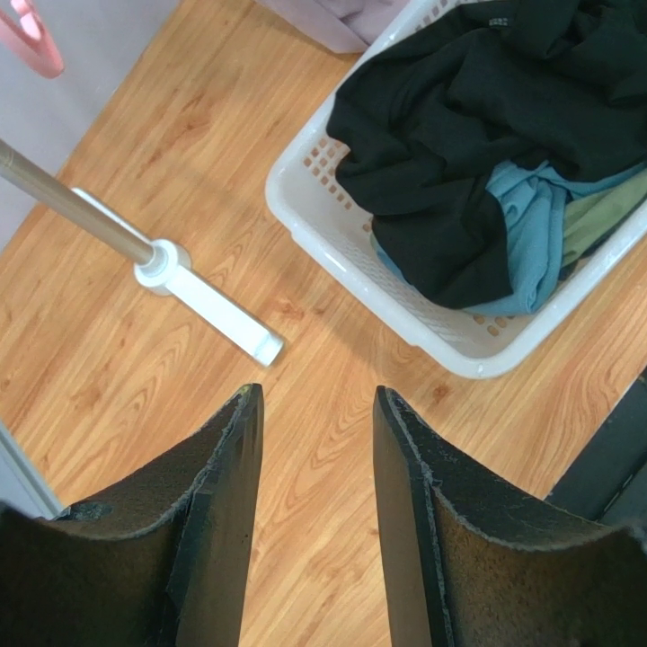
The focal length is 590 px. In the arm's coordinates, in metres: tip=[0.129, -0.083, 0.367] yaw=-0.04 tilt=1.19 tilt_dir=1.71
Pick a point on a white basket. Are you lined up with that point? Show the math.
White basket: at (478, 344)
Going straight down, the gripper lands at: (502, 467)
Offset right in the picture ≈ 0.000 m
Offset up in the picture ≈ 0.083 m
Picture right, in the arm's axes = (cos(yaw), sin(yaw)) = (cos(-0.04), sin(-0.04)) = (0.999, -0.040)
Picture up, in the arm's axes = (-sin(yaw), cos(yaw)) = (0.040, 0.999)
Move = offset right * picture right + offset up * picture up = 0.000 * (0.999, -0.040) + 0.083 * (0.040, 0.999) = (0.003, 0.083) m
Target = tip + move = (0.129, -0.083) + (0.003, 0.083) = (0.132, 0.000) m
Length of the move = sqrt(0.003^2 + 0.083^2) = 0.083 m
Lined up (within 0.02 m)? 0.083 >= 0.02, so no
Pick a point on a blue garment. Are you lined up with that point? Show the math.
Blue garment: at (534, 194)
Going straight down, the gripper lands at: (502, 467)
Offset right in the picture ≈ 0.048 m
Offset up in the picture ≈ 0.184 m
Picture right, in the arm's axes = (cos(yaw), sin(yaw)) = (cos(-0.04), sin(-0.04)) = (0.999, -0.040)
Picture up, in the arm's axes = (-sin(yaw), cos(yaw)) = (0.040, 0.999)
Move = offset right * picture right + offset up * picture up = 0.048 * (0.999, -0.040) + 0.184 * (0.040, 0.999) = (0.055, 0.182) m
Target = tip + move = (0.129, -0.083) + (0.055, 0.182) = (0.184, 0.099) m
Length of the move = sqrt(0.055^2 + 0.182^2) = 0.190 m
Lined up (within 0.02 m)? 0.190 >= 0.02, so no
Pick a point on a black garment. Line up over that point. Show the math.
Black garment: at (586, 84)
Going straight down, the gripper lands at: (502, 467)
Offset right in the picture ≈ 0.087 m
Offset up in the picture ≈ 0.231 m
Picture right, in the arm's axes = (cos(yaw), sin(yaw)) = (cos(-0.04), sin(-0.04)) = (0.999, -0.040)
Picture up, in the arm's axes = (-sin(yaw), cos(yaw)) = (0.040, 0.999)
Move = offset right * picture right + offset up * picture up = 0.087 * (0.999, -0.040) + 0.231 * (0.040, 0.999) = (0.096, 0.227) m
Target = tip + move = (0.129, -0.083) + (0.096, 0.227) = (0.225, 0.144) m
Length of the move = sqrt(0.096^2 + 0.227^2) = 0.246 m
Lined up before moving (within 0.02 m)? 0.246 >= 0.02, so no
